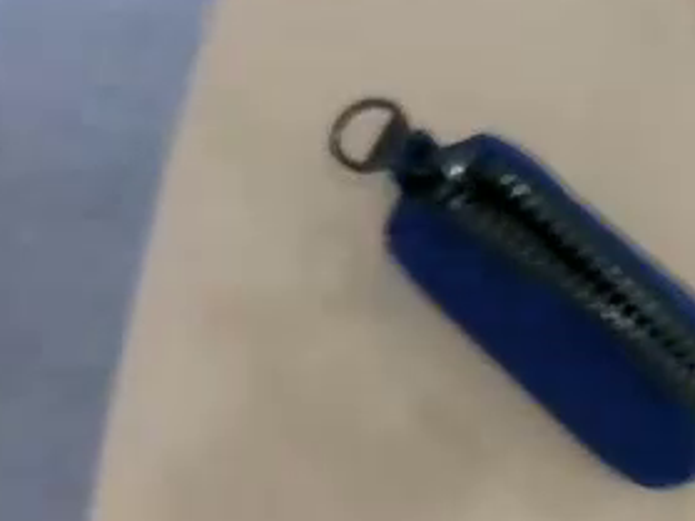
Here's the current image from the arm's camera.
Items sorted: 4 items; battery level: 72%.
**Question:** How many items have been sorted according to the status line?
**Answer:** 4 items

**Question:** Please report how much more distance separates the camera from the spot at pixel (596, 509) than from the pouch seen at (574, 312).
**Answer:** approx. 2.5 inches

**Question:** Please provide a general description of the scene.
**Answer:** A blue pouch with a dark zip and a metal ring at one end lies on a beige surface. It extends beyond the right edge of the view. A plain bluish-grey area is visible along the left side, and the image is somewhat blurred.

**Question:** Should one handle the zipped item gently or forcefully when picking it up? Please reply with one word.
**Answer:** Gently

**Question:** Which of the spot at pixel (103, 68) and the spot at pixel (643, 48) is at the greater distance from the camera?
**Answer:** the spot at pixel (103, 68)

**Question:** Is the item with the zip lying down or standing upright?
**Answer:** It is lying down on the surface.

